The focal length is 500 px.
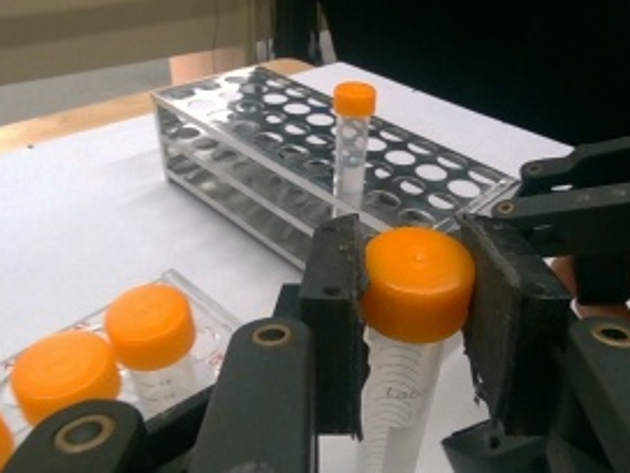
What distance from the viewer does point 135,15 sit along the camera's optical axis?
161.4 centimetres

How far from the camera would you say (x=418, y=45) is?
133.7 cm

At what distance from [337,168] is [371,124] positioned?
92mm

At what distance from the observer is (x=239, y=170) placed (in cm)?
34.0

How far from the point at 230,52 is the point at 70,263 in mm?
1688

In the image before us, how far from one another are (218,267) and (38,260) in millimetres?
113

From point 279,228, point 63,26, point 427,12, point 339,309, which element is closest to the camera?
point 339,309

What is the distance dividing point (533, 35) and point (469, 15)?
0.582ft

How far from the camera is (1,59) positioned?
1.455 metres

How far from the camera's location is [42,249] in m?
0.342

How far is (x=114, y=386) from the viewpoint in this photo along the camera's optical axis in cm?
11.9

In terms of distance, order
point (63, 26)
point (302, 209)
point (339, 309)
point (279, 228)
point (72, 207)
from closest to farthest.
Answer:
point (339, 309)
point (302, 209)
point (279, 228)
point (72, 207)
point (63, 26)

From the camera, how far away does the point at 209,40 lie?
179.8cm

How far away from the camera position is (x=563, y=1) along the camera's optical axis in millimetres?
991

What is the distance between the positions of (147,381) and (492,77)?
4.054 ft

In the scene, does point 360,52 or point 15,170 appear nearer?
point 15,170

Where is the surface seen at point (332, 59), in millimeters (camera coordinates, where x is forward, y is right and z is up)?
(1641, 59, 572)

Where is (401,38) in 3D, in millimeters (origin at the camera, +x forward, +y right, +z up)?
(1371, 239, 541)

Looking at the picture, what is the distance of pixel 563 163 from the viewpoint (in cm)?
16.6

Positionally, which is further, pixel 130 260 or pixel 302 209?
pixel 130 260

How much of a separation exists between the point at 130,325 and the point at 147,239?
0.783ft

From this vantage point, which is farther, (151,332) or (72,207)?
(72,207)

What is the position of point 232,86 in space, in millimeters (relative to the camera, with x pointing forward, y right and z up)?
(388, -61, 112)
